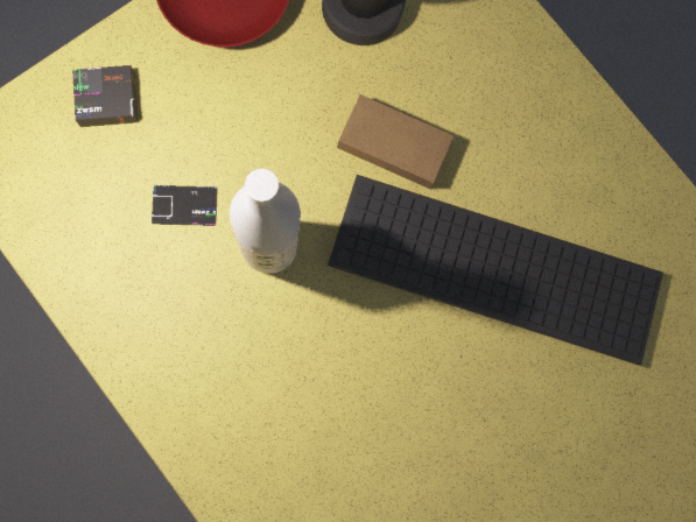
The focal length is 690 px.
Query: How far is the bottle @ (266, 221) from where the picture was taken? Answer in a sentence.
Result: The z-distance from the camera to the bottle @ (266, 221) is 696 mm.
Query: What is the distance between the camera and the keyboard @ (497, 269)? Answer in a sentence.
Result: Looking through the camera, the keyboard @ (497, 269) is about 933 mm away.
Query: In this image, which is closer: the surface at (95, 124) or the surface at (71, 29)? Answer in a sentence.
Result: Between the surface at (95, 124) and the surface at (71, 29), the one more in the foreground is the surface at (95, 124).
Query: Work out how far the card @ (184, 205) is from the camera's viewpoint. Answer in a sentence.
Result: Relative to the camera, the card @ (184, 205) sits at a depth of 922 mm.
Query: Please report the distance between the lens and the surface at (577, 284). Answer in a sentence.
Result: The surface at (577, 284) lies at roughly 937 mm from the camera.
